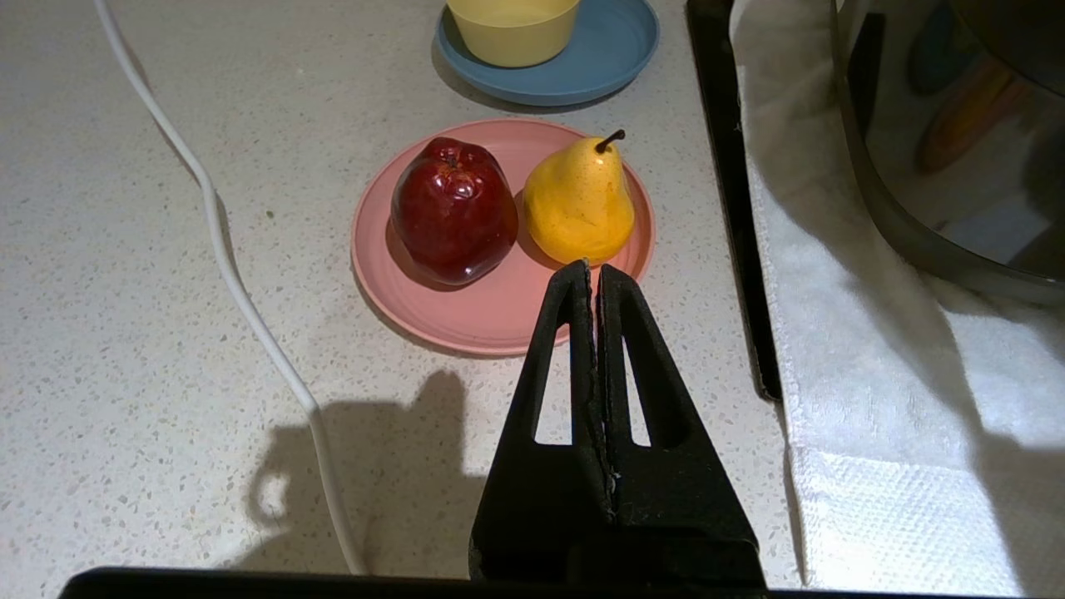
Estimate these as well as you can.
In reality, the dark red apple is 2.6 inches wide.
The photo places the white cloth at a depth of 12.3 inches.
The distance between the lens and the yellow bowl is 17.0 inches.
The estimated depth of the pink plate from the camera is 12.7 inches.
